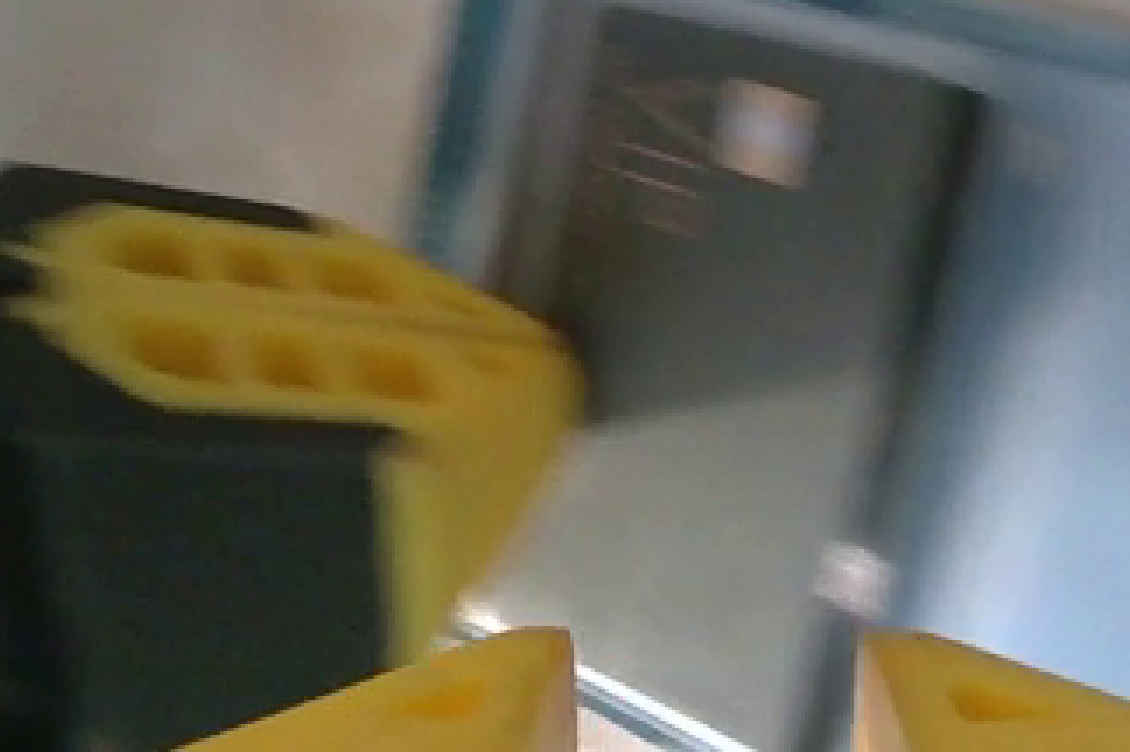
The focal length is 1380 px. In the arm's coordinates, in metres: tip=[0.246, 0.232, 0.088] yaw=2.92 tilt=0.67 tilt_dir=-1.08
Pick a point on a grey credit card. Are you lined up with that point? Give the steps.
Grey credit card: pixel (729, 215)
Going straight down, the gripper lands at: (996, 512)
Error right in the picture ≈ -0.031 m
Error up in the picture ≈ 0.034 m
Picture right, in the arm's axes = (cos(yaw), sin(yaw)) = (cos(2.92), sin(2.92)) = (-0.976, 0.220)
Picture up, in the arm's axes = (-sin(yaw), cos(yaw)) = (-0.220, -0.976)
Move = error right × picture right + error up × picture up = -0.031 × (-0.976, 0.220) + 0.034 × (-0.220, -0.976) = (0.023, -0.040) m
Target = tip + move = (0.246, 0.232) + (0.023, -0.040) = (0.269, 0.192) m
Distance to move = √(0.023² + (-0.040)²) = 0.046 m
Lined up (within 0.02 m)? 0.046 ≥ 0.02, so no
